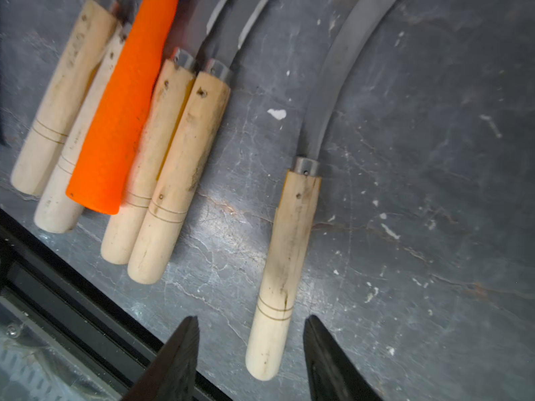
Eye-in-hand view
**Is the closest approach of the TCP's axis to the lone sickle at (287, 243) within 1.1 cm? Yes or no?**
no

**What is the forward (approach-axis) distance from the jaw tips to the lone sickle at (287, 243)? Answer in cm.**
4.3 cm

